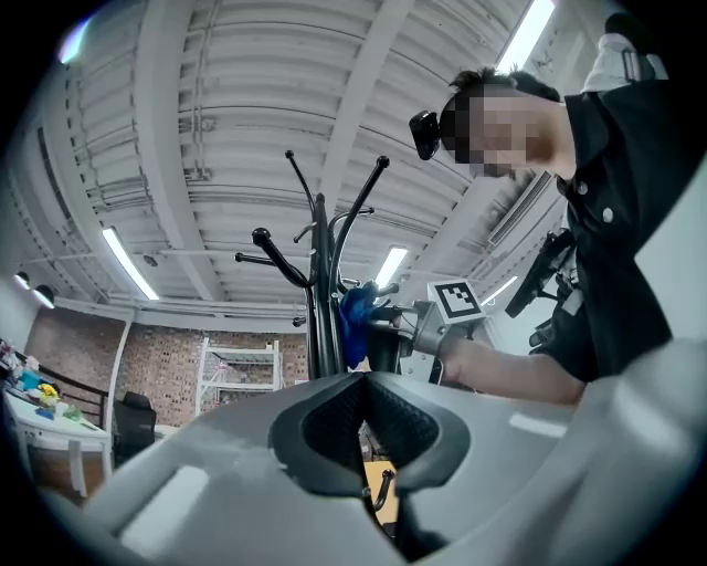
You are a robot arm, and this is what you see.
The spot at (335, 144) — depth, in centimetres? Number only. 107.3
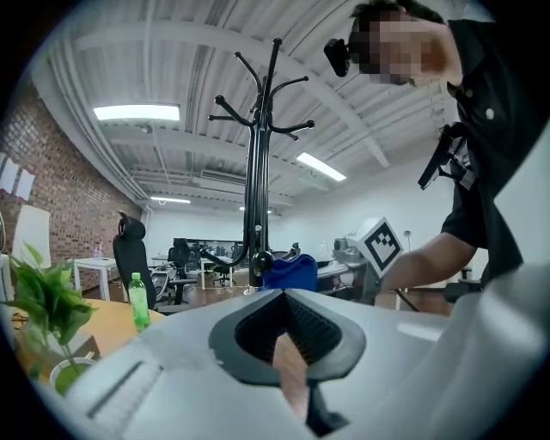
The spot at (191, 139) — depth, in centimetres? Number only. 172.7
